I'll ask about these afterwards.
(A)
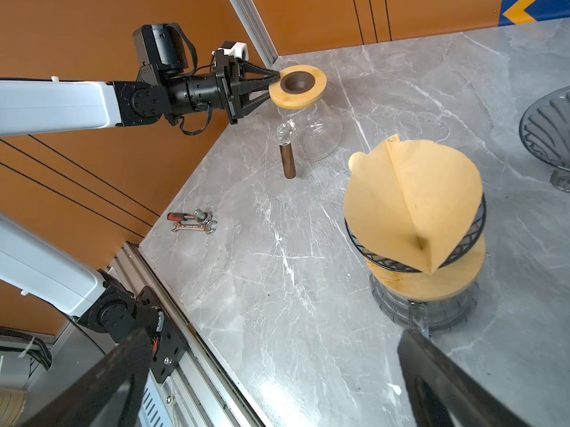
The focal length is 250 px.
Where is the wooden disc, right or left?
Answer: right
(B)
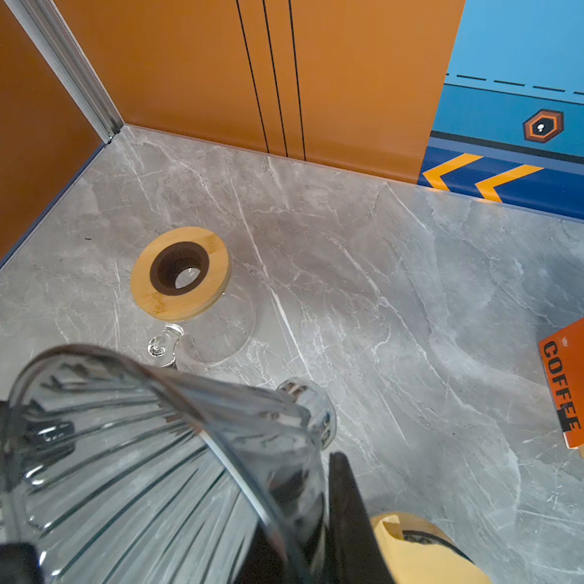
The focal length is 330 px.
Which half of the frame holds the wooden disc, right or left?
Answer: left
